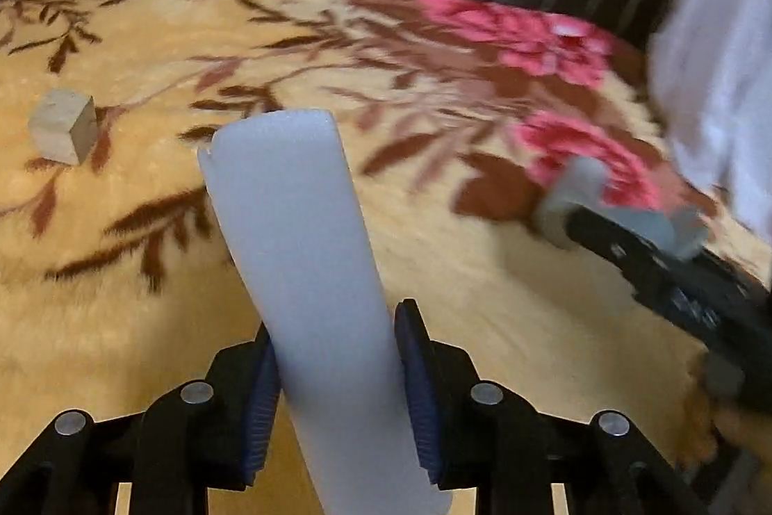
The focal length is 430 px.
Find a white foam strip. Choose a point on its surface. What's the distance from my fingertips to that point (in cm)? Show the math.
Where the fingertips would meet: pixel (343, 324), depth ≈ 13.1 cm
White foam strip: pixel (277, 172), depth ≈ 10.1 cm
Forward = object depth - fingertip depth = 10.1 - 13.1 = -3.0 cm
Right of the fingertips ≈ -1.6 cm
Down from the fingertips ≈ -4.4 cm
Distance = sqrt(forward^2 + right^2 + down^2) = sqrt((-3.0)^2 + (-1.6)^2 + (-4.4)^2) = 5.6 cm
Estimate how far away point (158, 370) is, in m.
0.164
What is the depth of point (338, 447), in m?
0.106
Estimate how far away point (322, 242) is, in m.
0.100
